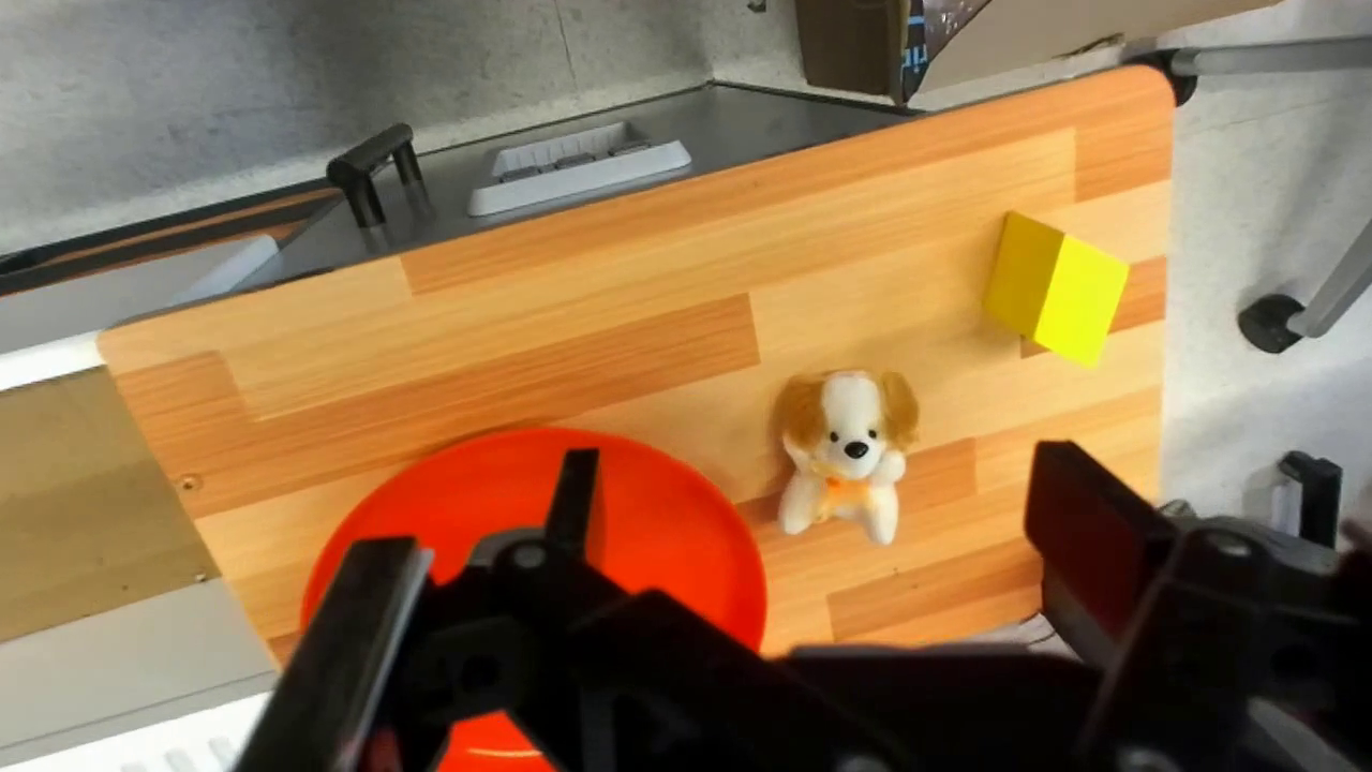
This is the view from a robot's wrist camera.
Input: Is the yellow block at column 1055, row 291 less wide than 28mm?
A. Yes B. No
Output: B. No
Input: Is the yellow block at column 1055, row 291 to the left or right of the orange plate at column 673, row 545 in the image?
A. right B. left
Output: A. right
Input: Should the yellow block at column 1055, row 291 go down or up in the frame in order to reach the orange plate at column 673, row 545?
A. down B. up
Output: A. down
